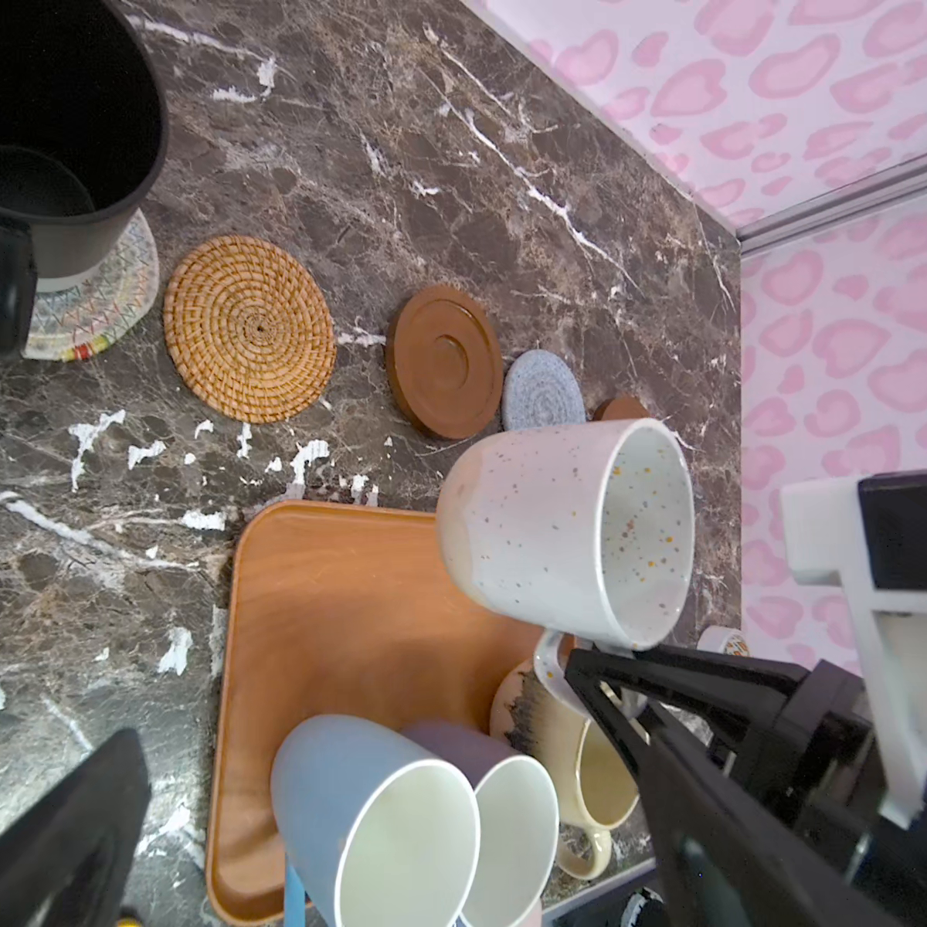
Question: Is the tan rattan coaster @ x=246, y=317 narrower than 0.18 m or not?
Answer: Yes.

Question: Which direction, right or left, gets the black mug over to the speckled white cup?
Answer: right

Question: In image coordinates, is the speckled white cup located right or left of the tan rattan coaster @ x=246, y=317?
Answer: right

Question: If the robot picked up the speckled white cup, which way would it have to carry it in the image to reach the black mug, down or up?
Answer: up

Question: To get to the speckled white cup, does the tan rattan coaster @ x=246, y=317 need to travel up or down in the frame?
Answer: down

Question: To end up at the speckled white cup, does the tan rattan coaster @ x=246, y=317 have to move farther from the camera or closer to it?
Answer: closer

